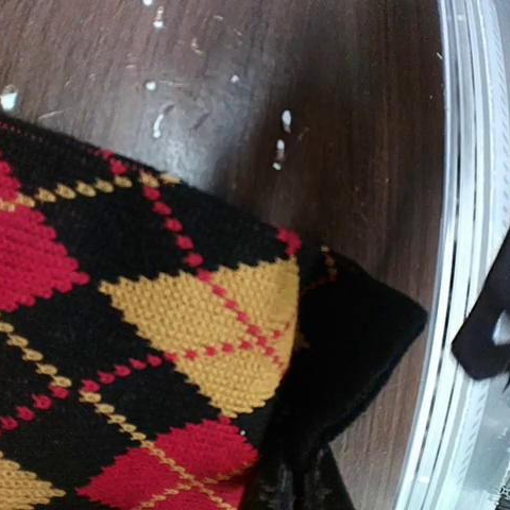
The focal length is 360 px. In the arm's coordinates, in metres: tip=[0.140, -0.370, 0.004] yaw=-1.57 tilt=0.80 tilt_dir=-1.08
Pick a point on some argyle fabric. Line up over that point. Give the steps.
Argyle fabric: at (153, 351)
Spot straight below the gripper: (284, 442)
Offset right in the picture: about -0.040 m
Offset up in the picture: about 0.040 m
Picture right, in the arm's axes = (cos(yaw), sin(yaw)) = (cos(-1.57), sin(-1.57)) = (0.001, -1.000)
Picture up, in the arm's axes = (-sin(yaw), cos(yaw)) = (1.000, 0.001)
Move = offset right * picture right + offset up * picture up = -0.040 * (0.001, -1.000) + 0.040 * (1.000, 0.001) = (0.040, 0.040) m
Target = tip + move = (0.140, -0.370) + (0.040, 0.040) = (0.180, -0.330) m
Distance to move = sqrt(0.040^2 + 0.040^2) = 0.057 m
Already lined up (within 0.02 m)? 0.057 >= 0.02, so no
